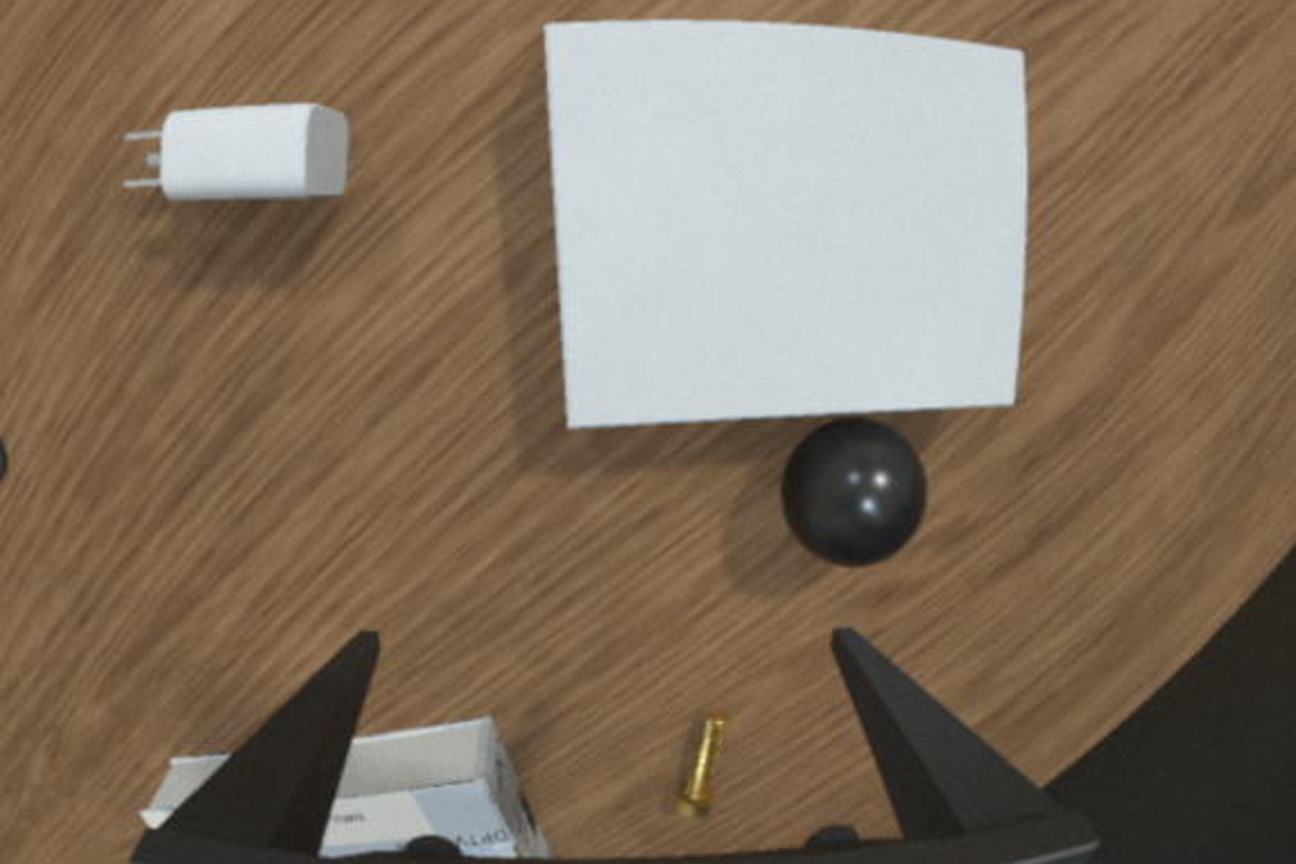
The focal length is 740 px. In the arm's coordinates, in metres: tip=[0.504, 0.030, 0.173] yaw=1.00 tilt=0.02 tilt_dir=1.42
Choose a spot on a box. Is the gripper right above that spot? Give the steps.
Box: at (783, 220)
Where the gripper would land: (587, 439)
Gap right in the image ≈ 0.046 m
Gap up in the image ≈ 0.065 m
Image right, in the arm's axes = (cos(yaw), sin(yaw)) = (cos(1.00), sin(1.00)) = (0.540, 0.841)
Image up, in the arm's axes = (-sin(yaw), cos(yaw)) = (-0.841, 0.540)
Move = gap right × image right + gap up × image up = 0.046 × (0.540, 0.841) + 0.065 × (-0.841, 0.540) = (-0.030, 0.074) m
Target = tip + move = (0.504, 0.030) + (-0.030, 0.074) = (0.474, 0.104) m
Distance to move = √((-0.030)² + 0.074²) = 0.080 m
Lined up (within 0.02 m)? 0.080 ≥ 0.02, so no
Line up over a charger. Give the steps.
Charger: at (249, 152)
Where the gripper would land: (587, 439)
Gap right in the image ≈ -0.080 m
Gap up in the image ≈ 0.083 m
Image right, in the arm's axes = (cos(yaw), sin(yaw)) = (cos(1.00), sin(1.00)) = (0.540, 0.841)
Image up, in the arm's axes = (-sin(yaw), cos(yaw)) = (-0.841, 0.540)
Move = gap right × image right + gap up × image up = -0.080 × (0.540, 0.841) + 0.083 × (-0.841, 0.540) = (-0.113, -0.022) m
Target = tip + move = (0.504, 0.030) + (-0.113, -0.022) = (0.391, 0.008) m
Distance to move = √((-0.113)² + (-0.022)²) = 0.115 m
Lined up before moving (within 0.02 m)? 0.115 ≥ 0.02, so no
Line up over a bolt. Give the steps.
Bolt: at (697, 785)
Where the gripper would land: (587, 439)
Gap right in the image ≈ 0.041 m
Gap up in the image ≈ -0.129 m
Image right, in the arm's axes = (cos(yaw), sin(yaw)) = (cos(1.00), sin(1.00)) = (0.540, 0.841)
Image up, in the arm's axes = (-sin(yaw), cos(yaw)) = (-0.841, 0.540)
Move = gap right × image right + gap up × image up = 0.041 × (0.540, 0.841) + (-0.129) × (-0.841, 0.540) = (0.131, -0.035) m
Target = tip + move = (0.504, 0.030) + (0.131, -0.035) = (0.635, -0.005) m
Distance to move = √(0.131² + (-0.035)²) = 0.136 m
Lined up before moving (within 0.02 m)? 0.136 ≥ 0.02, so no
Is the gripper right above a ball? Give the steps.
Ball: at (853, 491)
Where the gripper would land: (587, 439)
Gap right in the image ≈ 0.067 m
Gap up in the image ≈ -0.001 m
Image right, in the arm's axes = (cos(yaw), sin(yaw)) = (cos(1.00), sin(1.00)) = (0.540, 0.841)
Image up, in the arm's axes = (-sin(yaw), cos(yaw)) = (-0.841, 0.540)
Move = gap right × image right + gap up × image up = 0.067 × (0.540, 0.841) + (-0.001) × (-0.841, 0.540) = (0.037, 0.056) m
Target = tip + move = (0.504, 0.030) + (0.037, 0.056) = (0.541, 0.086) m
Distance to move = √(0.037² + 0.056²) = 0.067 m
Lined up (within 0.02 m)? 0.067 ≥ 0.02, so no
